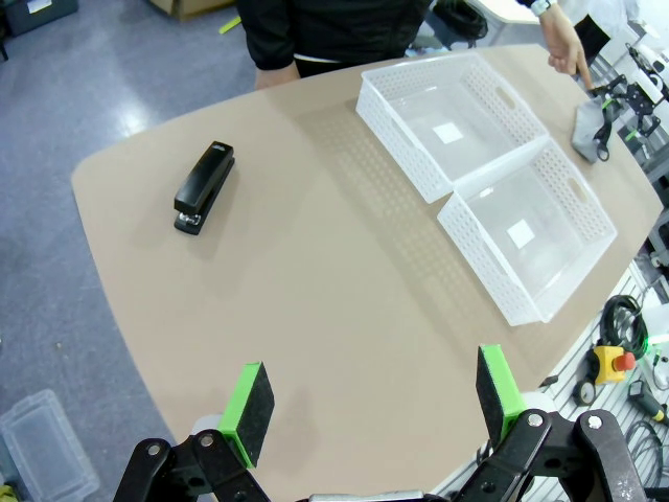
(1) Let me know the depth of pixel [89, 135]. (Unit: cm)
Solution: Approximately 143.6 cm
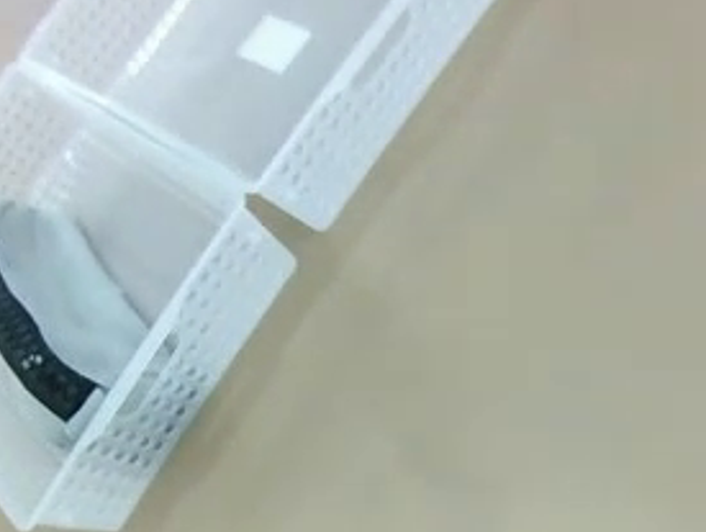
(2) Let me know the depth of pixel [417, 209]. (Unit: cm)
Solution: Approximately 51.1 cm
